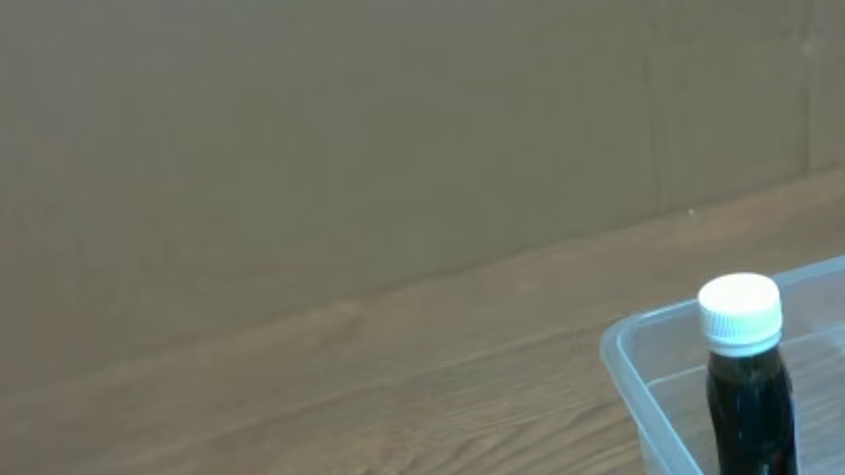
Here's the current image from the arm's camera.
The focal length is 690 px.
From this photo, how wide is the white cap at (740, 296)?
0.028m

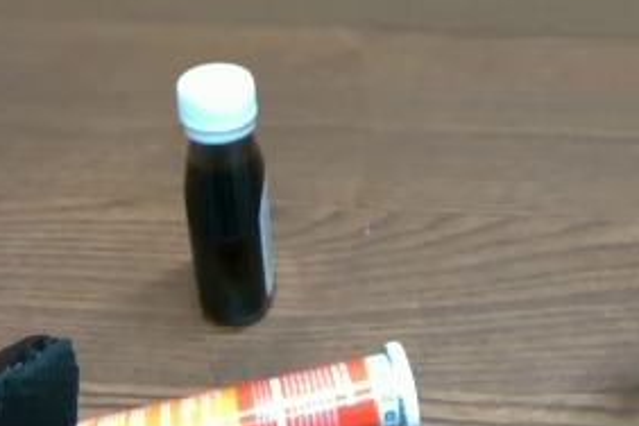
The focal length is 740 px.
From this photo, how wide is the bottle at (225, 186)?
0.031m

